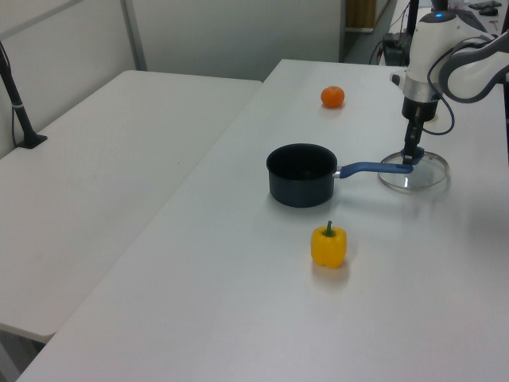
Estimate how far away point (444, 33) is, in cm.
97.1
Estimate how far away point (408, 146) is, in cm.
112.6
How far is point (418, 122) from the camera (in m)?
1.110
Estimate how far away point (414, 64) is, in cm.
103.7
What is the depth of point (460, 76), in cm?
91.3
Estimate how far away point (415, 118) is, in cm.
110.5
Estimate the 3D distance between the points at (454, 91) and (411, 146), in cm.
20.8
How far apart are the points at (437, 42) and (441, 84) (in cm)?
9.1
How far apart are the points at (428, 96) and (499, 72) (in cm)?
18.2
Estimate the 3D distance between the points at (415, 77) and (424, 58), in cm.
4.8
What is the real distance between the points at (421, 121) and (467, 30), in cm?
21.6
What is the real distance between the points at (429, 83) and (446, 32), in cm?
11.2
